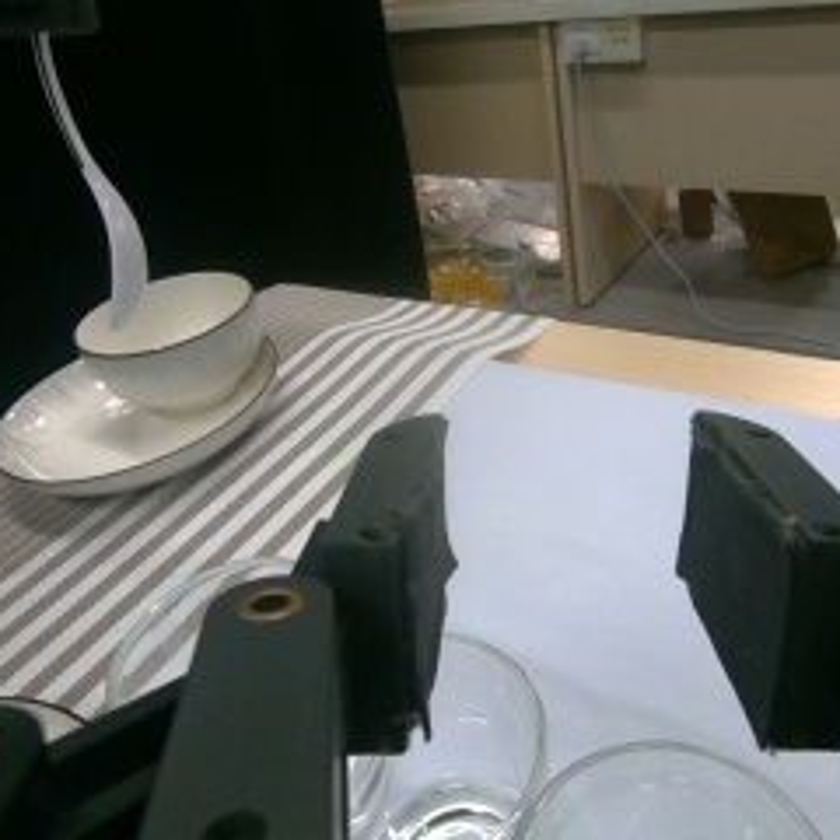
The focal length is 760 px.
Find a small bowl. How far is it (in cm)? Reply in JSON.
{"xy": [173, 358], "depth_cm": 45.4}
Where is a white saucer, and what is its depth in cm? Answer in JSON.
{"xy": [82, 446], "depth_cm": 49.8}
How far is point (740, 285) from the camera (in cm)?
200.9
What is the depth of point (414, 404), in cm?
49.3
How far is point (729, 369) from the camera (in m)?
0.51
